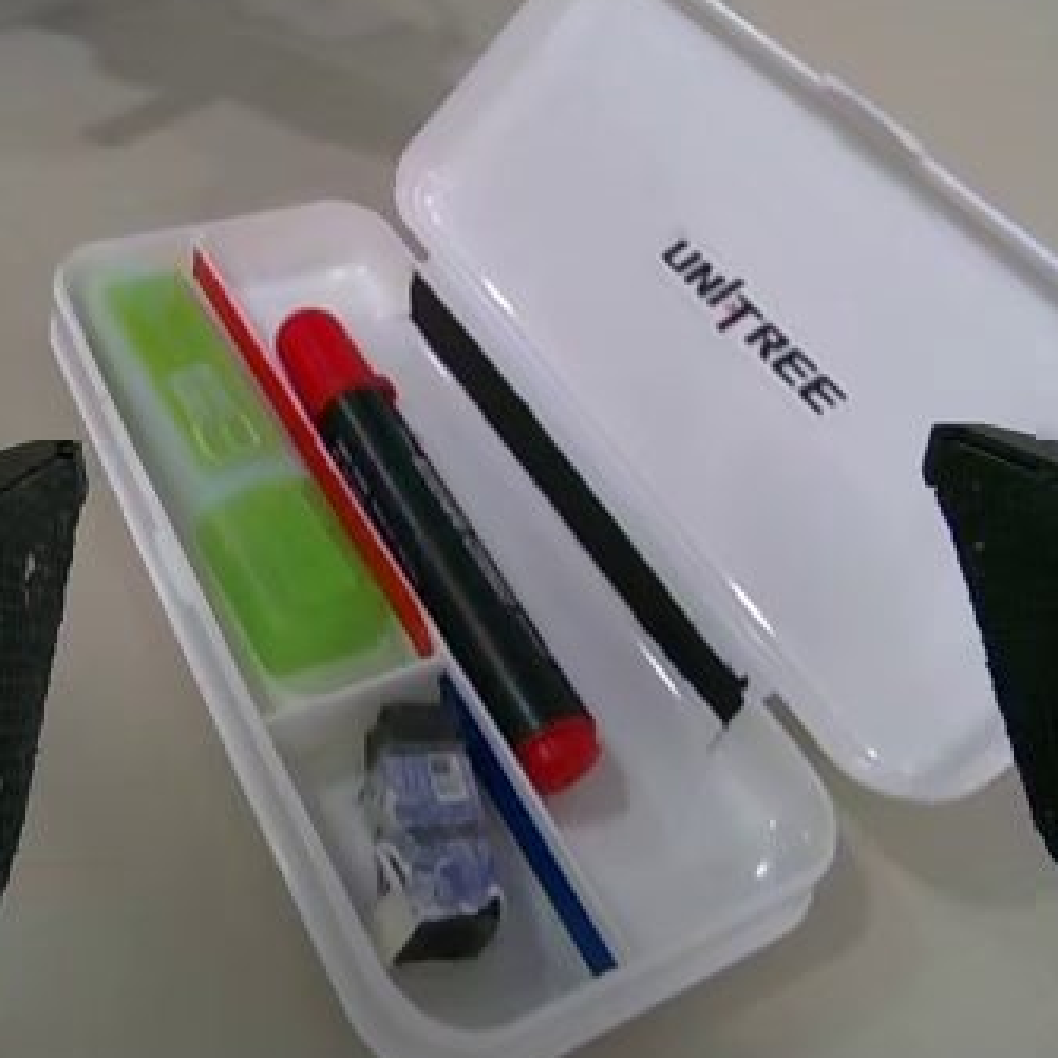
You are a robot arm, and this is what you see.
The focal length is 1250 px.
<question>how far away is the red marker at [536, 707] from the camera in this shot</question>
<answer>approx. 227 mm</answer>
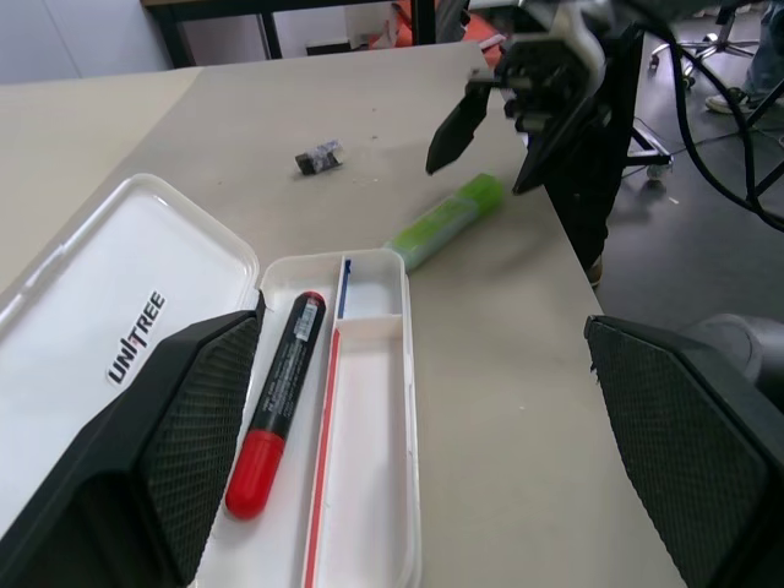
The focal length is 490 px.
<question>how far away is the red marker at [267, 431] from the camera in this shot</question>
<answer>approx. 194 mm</answer>
